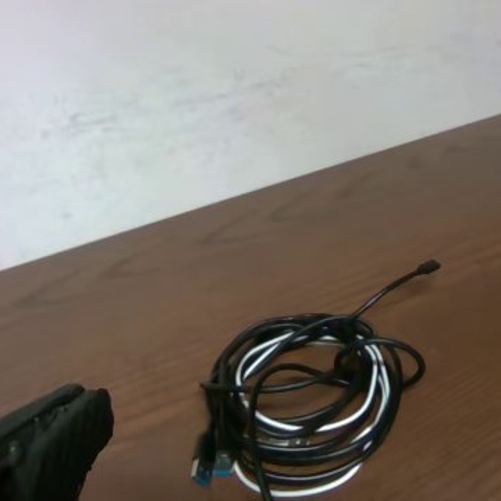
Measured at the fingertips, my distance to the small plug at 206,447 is 0.22 metres.
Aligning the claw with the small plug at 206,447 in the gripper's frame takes 0.07 metres left and 0.17 metres down.
